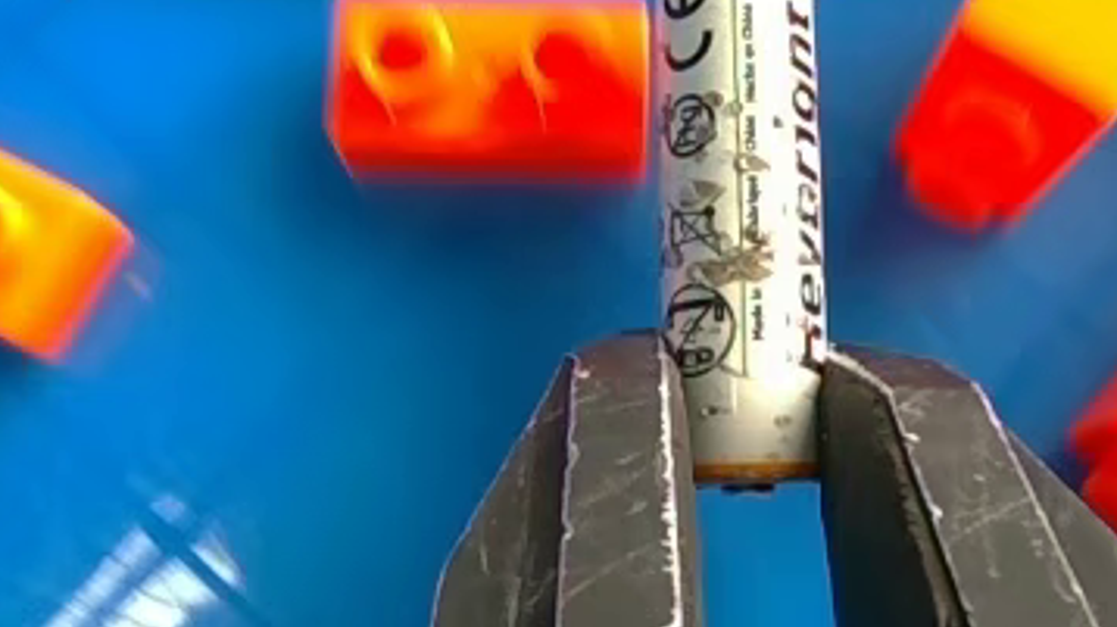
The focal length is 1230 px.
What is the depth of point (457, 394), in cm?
12.1
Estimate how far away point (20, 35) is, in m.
0.127
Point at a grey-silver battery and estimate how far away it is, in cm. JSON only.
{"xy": [734, 179], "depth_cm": 10.2}
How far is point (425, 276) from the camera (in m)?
0.124
